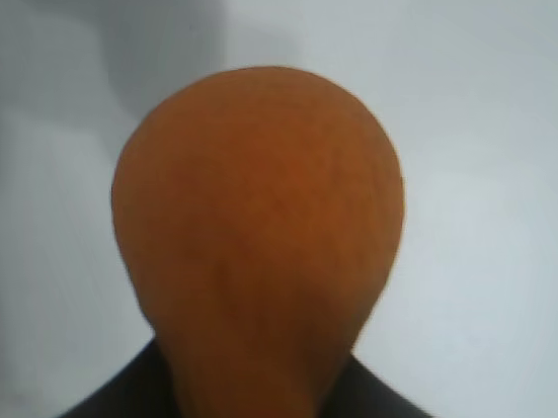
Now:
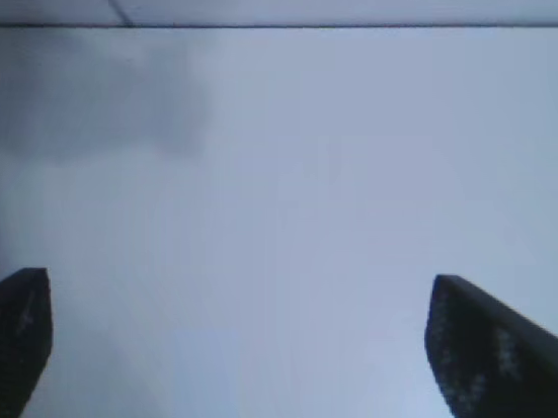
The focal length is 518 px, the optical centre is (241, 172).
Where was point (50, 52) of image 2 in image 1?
out of view
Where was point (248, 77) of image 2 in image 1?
out of view
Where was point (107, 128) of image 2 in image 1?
out of view
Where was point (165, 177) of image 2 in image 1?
out of view
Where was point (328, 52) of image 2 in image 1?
out of view
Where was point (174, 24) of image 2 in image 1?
out of view
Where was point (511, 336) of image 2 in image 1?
on the gripper
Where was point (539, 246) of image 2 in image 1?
out of view
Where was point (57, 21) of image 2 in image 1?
out of view
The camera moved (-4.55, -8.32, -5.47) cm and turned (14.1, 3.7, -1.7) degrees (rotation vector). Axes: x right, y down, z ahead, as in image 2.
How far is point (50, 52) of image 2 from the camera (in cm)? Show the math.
Same point in image 1: out of view, so can't triangulate
Estimated depth ≈ 32.9 cm
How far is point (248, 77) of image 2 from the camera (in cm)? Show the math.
Same point in image 1: out of view, so can't triangulate
Estimated depth ≈ 32.1 cm
